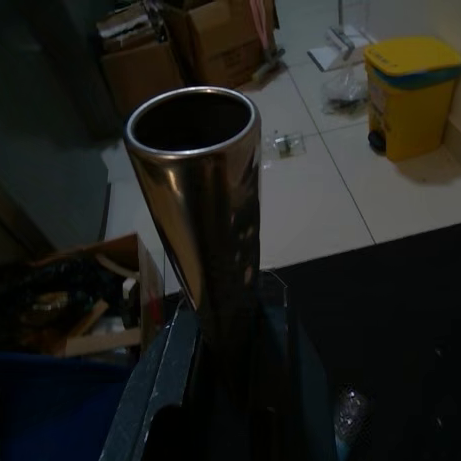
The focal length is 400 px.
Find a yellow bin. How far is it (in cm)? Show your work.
Location: (413, 71)
Edge pixels: (370, 100), (451, 96)
Apparent span = sqrt((451 - 370)^2 + (100 - 96)^2) = 81 px
Real span: about 21.5 cm
Distance from the camera = focal length * real span / apparent span = 400 * 21.5 / 81 = 106.2 cm
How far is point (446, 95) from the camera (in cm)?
107.2
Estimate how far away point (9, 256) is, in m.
0.886
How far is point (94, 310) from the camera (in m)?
0.769
